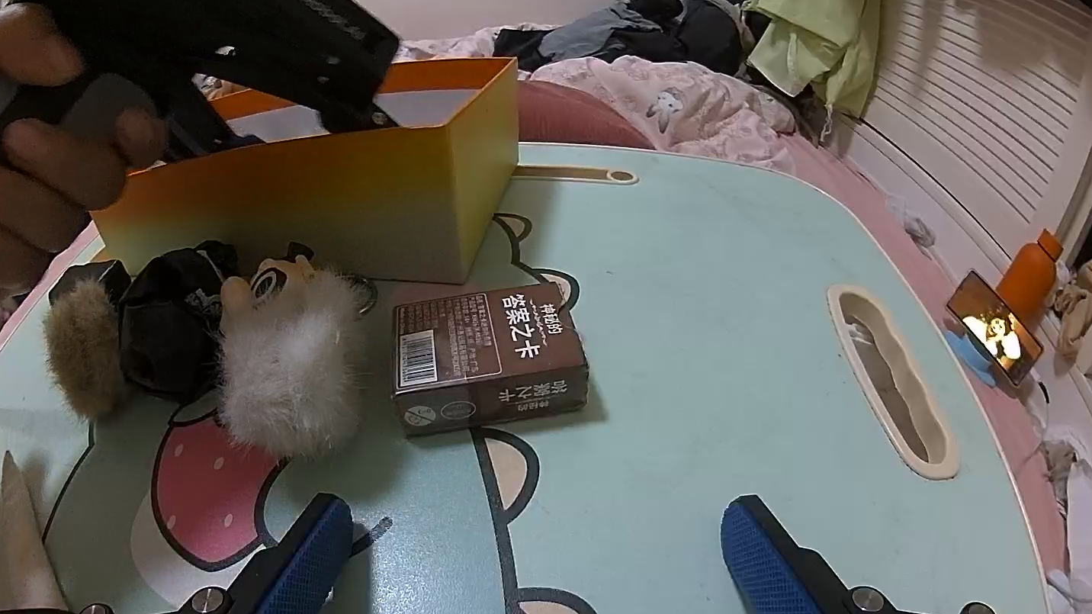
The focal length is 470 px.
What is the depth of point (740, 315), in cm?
17.3
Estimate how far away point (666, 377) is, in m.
0.15
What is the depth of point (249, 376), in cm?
10.8
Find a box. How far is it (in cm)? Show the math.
Location: (500, 356)
Endpoints: (393, 372), (579, 343)
Size in pixels = √((579 - 393)² + (372 - 343)²) = 188 px
Physical size ≈ 5.3 cm
Distance = focal length × physical size / size in pixels = 470 × 5.3 / 188 = 13.2 cm
